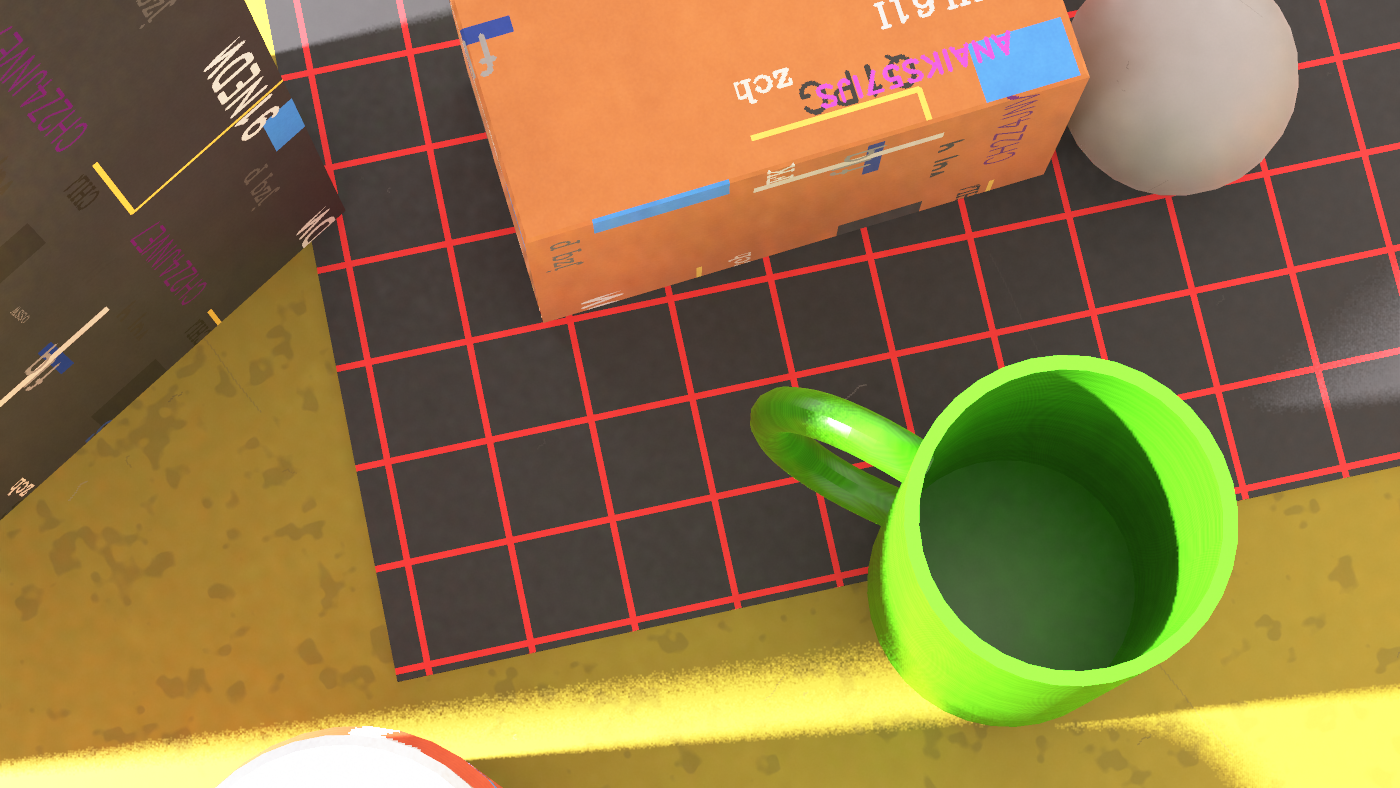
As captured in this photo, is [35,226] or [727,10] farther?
[727,10]

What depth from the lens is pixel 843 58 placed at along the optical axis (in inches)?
23.33

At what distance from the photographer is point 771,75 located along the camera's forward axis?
0.59 m

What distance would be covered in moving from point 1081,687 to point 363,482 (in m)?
0.20

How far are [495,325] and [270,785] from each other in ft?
0.63

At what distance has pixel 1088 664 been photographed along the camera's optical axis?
64.4 centimetres

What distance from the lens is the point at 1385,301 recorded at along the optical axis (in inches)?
26.18

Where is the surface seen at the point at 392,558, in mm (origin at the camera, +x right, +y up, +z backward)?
(-74, -40, -652)

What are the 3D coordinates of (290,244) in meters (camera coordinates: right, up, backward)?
(-0.099, 0.036, -0.655)

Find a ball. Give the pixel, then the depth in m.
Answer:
(1183, 90), 0.619 m

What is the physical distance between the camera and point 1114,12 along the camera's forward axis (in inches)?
24.72

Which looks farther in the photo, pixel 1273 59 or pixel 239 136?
pixel 1273 59

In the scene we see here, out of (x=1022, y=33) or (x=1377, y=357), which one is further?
(x=1377, y=357)

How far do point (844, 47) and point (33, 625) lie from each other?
238mm

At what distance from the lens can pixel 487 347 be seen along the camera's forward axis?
26.05 inches

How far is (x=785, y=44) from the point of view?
593mm

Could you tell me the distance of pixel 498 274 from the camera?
2.183 ft

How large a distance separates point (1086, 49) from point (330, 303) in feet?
0.63
